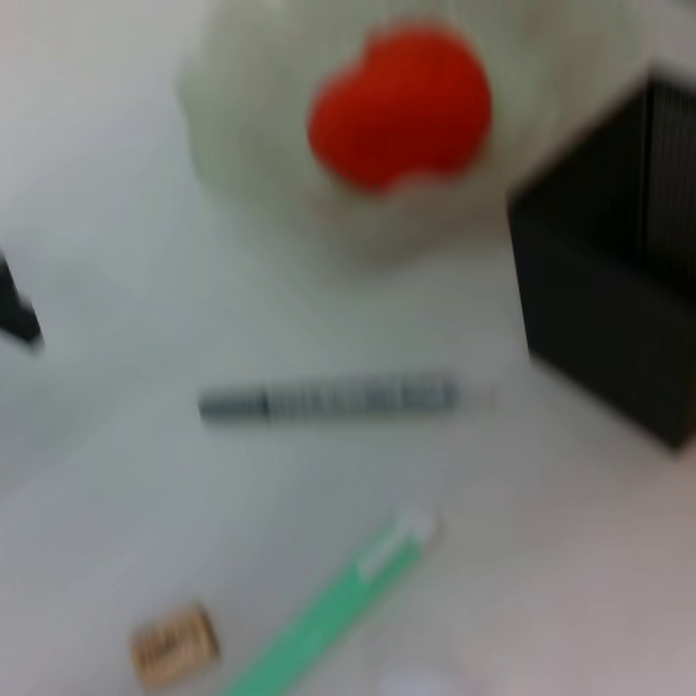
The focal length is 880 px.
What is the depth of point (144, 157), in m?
0.537
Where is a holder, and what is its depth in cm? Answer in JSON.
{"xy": [616, 319], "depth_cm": 28.9}
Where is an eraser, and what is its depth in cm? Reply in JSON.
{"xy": [174, 647], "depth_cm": 35.2}
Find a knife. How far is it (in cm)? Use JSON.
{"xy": [340, 616], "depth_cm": 34.2}
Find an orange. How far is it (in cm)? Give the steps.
Position in the image: (402, 105)
Opposite edges: (309, 128), (488, 86)
Size in the image = sqrt((488 - 309)**2 + (128 - 86)**2) = 184 px
Physical size ~ 8.5 cm
Distance = focal length * physical size / size in the image = 880 * 8.5 / 184 = 40.7 cm
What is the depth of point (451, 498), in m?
0.358
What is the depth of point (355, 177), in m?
0.420
